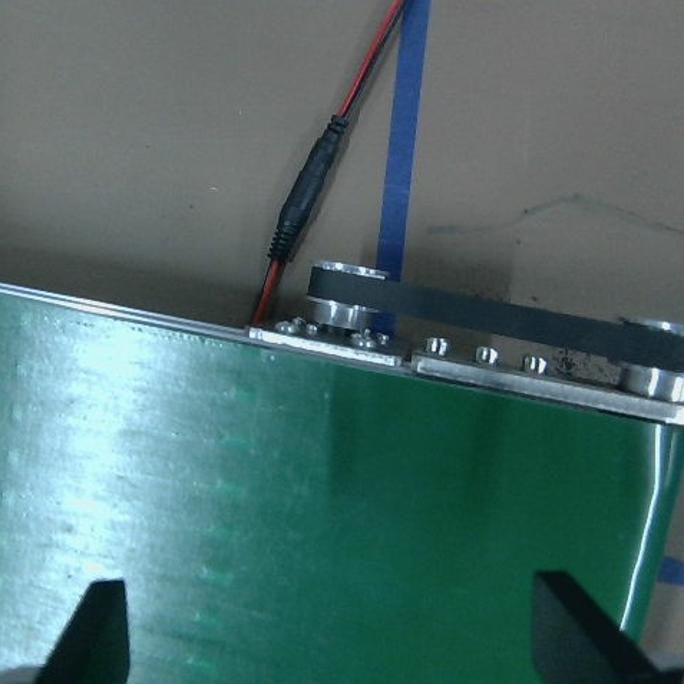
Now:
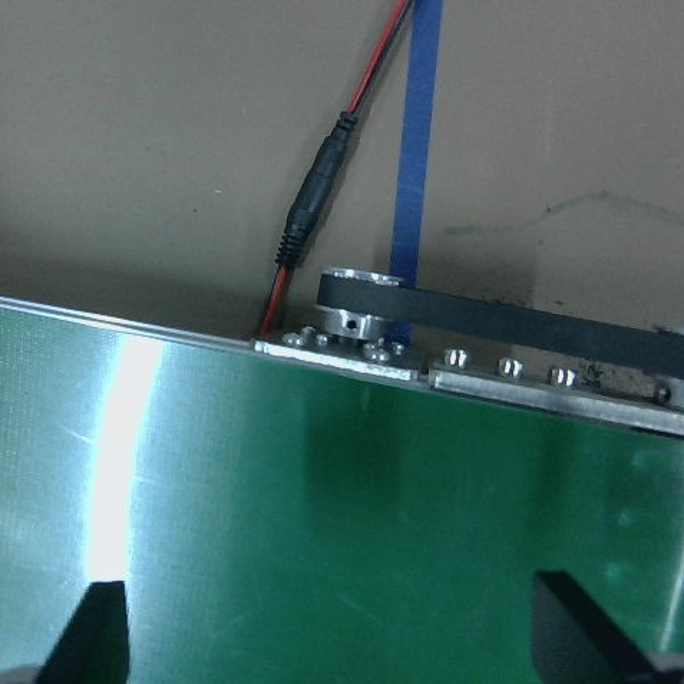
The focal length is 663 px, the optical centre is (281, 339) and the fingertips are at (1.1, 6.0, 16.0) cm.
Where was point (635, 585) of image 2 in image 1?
[598, 565]
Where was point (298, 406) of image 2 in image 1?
[290, 391]
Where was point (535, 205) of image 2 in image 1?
[513, 207]
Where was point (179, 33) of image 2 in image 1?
[179, 37]
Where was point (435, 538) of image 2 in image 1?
[417, 518]
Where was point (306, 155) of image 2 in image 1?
[298, 156]
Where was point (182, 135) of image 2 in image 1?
[180, 134]
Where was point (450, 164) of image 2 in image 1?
[434, 166]
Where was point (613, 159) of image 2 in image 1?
[585, 166]
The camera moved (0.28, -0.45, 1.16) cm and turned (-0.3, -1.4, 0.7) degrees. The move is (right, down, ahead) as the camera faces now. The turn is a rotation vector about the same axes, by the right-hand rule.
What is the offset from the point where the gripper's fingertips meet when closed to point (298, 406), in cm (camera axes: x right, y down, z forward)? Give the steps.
Match in image 1: (290, 391)
Lens distortion: small
With the camera's turn undone = (290, 391) rotated by (0.3, 1.4, -0.7) degrees = (307, 387)
Parallax in y = 387 - 406 = -19 px
Pixels from centre = 387 - 339 = 48 px
Depth = (focal length * move down - pixels from centre * move ahead) / parallax = (663 * (-0.45) - 48 * 1.16) / (-19) = (-298.35 - 55.68) / (-19) = -354.03 / (-19) = 18.6 cm
Right of the camera = (x - centre x) * depth / focal length = (298 - 281) * 18.6 / 663 = 0.5 cm
Down from the camera = (y - centre y) * depth / focal length = (406 - 339) * 18.6 / 663 = 1.9 cm
Offset = (right, down, depth) - fingertips = (0.5, 1.9, 18.6) - (1.1, 6.0, 16.0) = (-0.6, -4.1, 2.6) cm
Is that point where the fingertips would close? no
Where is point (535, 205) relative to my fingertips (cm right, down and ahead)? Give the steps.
Match in image 1: (513, 207)
Lens distortion: small
With the camera's turn undone = (513, 207) rotated by (0.3, 1.4, -0.7) degrees = (530, 199)
Parallax in y = 199 - 205 = -6 px, too small to triangulate
Depth ≈ 23.5 cm
Right of the camera = (x - centre x) * depth / focal length = (535 - 281) * 23.5 / 663 = 9.0 cm
Down from the camera = (y - centre y) * depth / focal length = (205 - 339) * 23.5 / 663 = -4.7 cm
Offset = (right, down, depth) - fingertips = (9.0, -4.7, 23.5) - (1.1, 6.0, 16.0) = (7.9, -10.7, 7.5) cm
Is that point where the fingertips would close? no
